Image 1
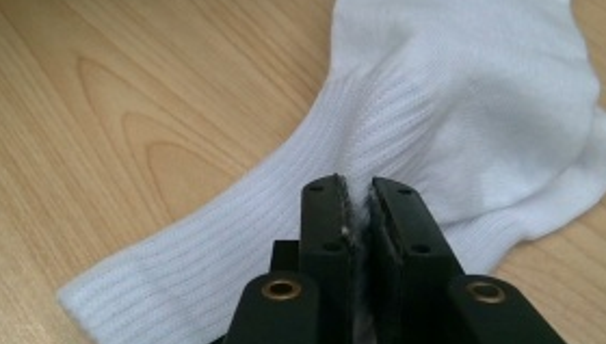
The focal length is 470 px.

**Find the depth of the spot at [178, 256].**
10.8 centimetres

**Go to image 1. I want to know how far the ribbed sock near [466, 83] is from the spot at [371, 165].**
3.4 centimetres

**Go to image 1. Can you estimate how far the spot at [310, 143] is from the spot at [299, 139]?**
0.6 centimetres

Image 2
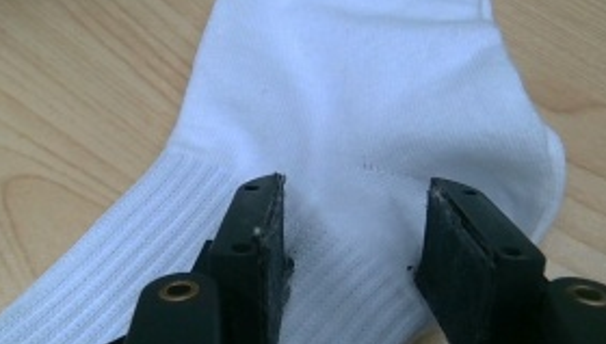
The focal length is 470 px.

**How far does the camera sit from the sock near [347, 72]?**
12.4 centimetres

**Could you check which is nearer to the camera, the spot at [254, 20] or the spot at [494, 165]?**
the spot at [494, 165]

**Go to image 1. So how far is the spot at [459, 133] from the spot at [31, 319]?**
12.0 centimetres

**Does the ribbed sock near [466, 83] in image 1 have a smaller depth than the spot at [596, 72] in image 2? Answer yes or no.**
yes

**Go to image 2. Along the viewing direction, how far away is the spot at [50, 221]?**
11.9 centimetres

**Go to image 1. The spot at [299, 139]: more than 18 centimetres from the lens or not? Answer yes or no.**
no

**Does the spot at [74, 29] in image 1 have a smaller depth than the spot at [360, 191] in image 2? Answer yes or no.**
no

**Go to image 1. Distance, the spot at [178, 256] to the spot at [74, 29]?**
11.1 centimetres

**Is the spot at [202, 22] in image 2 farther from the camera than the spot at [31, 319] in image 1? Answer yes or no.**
yes

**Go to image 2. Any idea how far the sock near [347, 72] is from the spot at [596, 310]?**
8.3 centimetres

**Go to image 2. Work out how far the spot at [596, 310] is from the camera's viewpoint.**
6.0 centimetres

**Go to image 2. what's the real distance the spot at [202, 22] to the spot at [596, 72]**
12.3 centimetres

